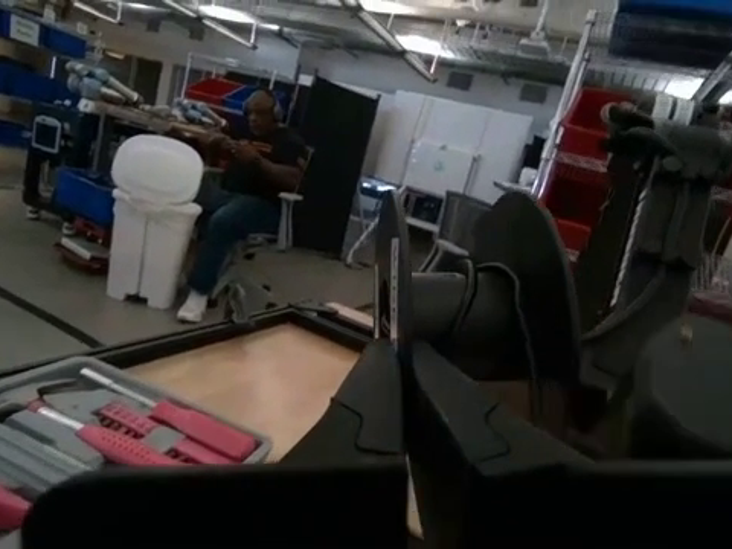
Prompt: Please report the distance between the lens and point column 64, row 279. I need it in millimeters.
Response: approx. 2854 millimeters

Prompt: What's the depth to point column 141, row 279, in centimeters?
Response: approx. 272.7 centimeters

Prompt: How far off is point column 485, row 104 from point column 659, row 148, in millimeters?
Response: approx. 4568 millimeters

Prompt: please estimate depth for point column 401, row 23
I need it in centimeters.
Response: approx. 471.5 centimeters

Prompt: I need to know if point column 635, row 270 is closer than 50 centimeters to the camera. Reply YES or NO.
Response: YES

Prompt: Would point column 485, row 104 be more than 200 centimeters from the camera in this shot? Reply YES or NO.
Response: YES

